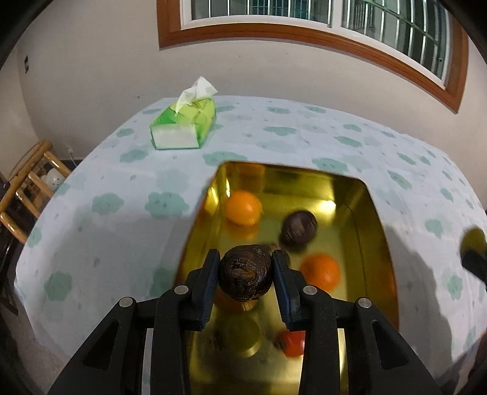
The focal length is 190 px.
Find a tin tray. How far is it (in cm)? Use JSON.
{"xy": [236, 355], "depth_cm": 12.0}
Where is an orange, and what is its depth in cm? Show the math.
Pixel: (242, 206)
Opposite edges: (225, 203), (261, 212)
Span in the image = sqrt((261 - 225)^2 + (212 - 203)^2) = 37 px
Physical span: about 3.9 cm
Distance = focal length * physical span / span in the image = 190 * 3.9 / 37 = 20.0 cm
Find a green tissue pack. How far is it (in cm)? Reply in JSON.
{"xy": [183, 125], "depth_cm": 28.4}
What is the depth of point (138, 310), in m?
0.065
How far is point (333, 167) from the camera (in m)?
0.287
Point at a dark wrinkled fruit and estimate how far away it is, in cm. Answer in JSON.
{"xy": [246, 266], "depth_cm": 10.3}
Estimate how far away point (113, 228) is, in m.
0.202
